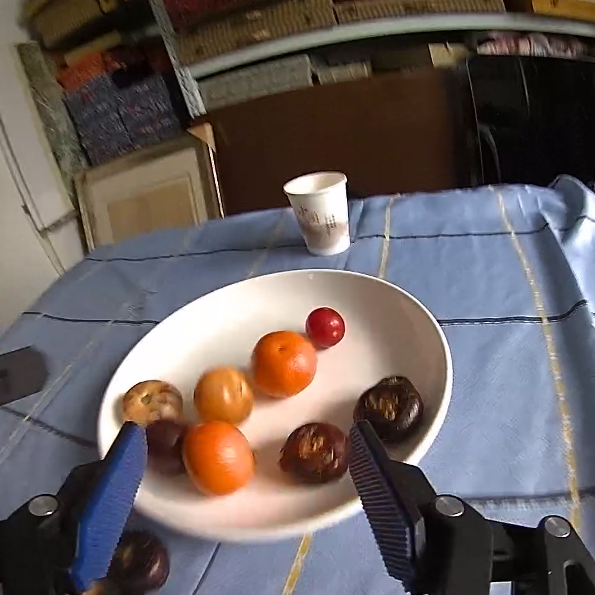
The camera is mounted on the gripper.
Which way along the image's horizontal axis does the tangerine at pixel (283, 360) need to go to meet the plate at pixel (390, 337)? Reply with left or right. Right
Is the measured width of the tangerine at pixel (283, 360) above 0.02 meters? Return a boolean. True
